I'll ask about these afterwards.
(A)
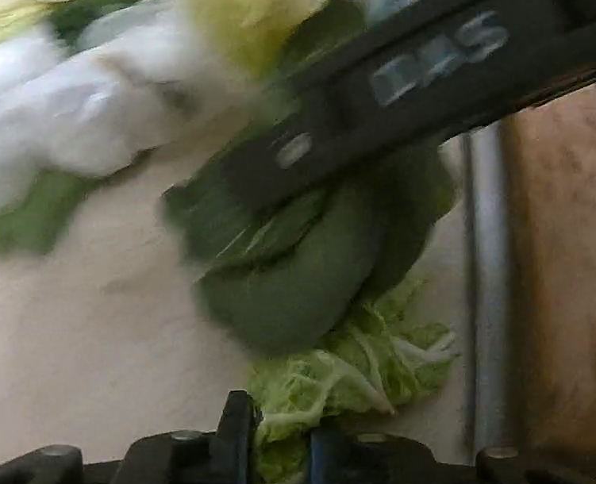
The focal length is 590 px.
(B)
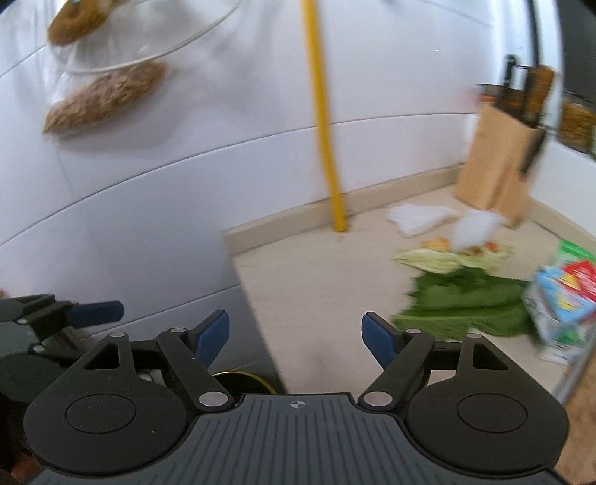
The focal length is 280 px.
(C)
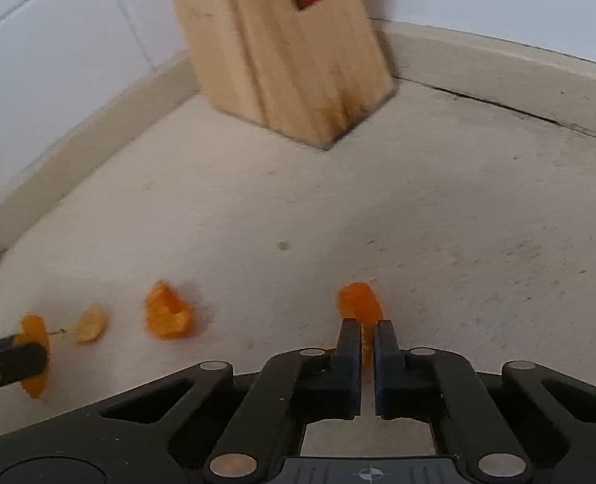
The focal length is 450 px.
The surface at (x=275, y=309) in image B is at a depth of 33.7 cm.
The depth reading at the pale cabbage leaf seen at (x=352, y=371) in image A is 15.1 cm.
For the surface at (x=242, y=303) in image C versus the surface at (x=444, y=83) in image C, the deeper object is the surface at (x=444, y=83) in image C.
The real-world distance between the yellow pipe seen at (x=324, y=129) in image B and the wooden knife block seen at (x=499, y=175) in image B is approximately 32.0 cm.
